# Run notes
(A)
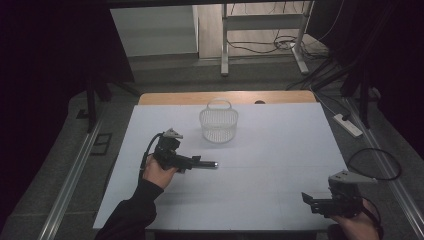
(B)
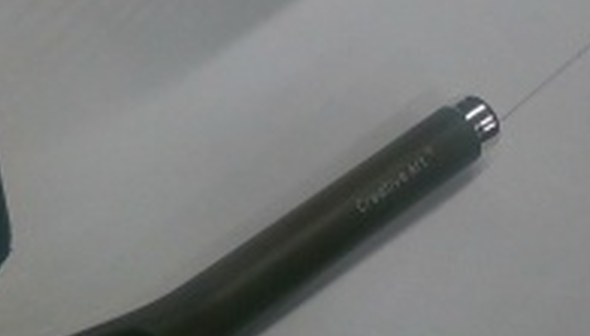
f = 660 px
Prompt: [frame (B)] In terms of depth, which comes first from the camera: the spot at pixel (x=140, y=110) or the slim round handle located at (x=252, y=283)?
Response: The slim round handle located at (x=252, y=283)

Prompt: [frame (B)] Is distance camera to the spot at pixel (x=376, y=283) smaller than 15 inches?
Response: Yes

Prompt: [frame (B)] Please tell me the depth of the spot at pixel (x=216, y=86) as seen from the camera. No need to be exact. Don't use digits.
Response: Eight inches

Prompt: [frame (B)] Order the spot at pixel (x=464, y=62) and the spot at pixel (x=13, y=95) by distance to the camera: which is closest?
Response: The spot at pixel (x=13, y=95)

